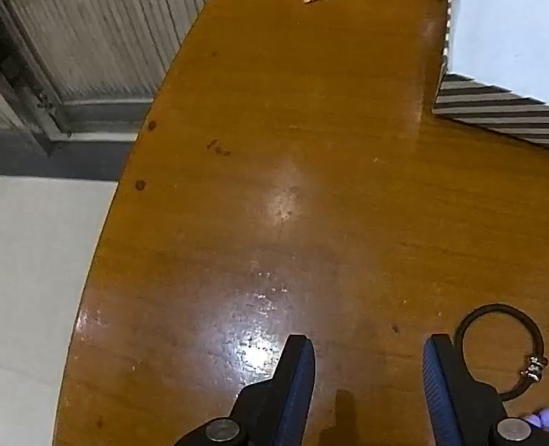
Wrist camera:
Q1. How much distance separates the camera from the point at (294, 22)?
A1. 0.283 m

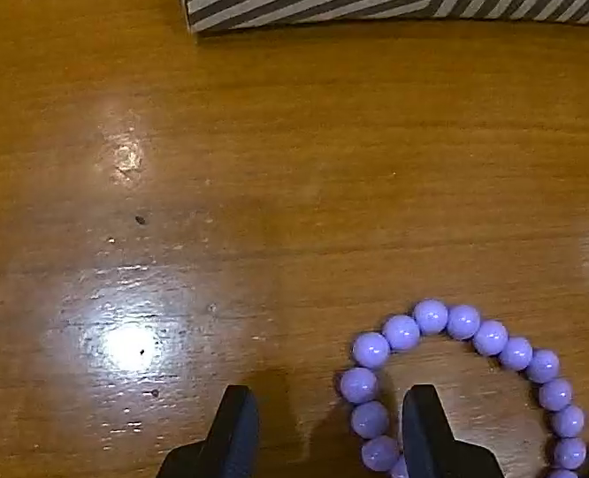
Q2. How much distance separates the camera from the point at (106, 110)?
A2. 0.158 m

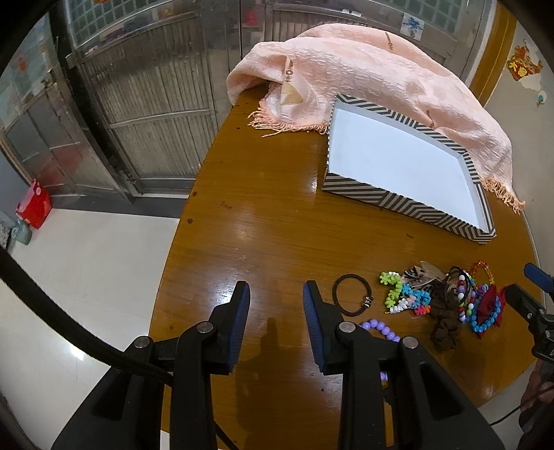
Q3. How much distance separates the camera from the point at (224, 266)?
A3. 0.221 m

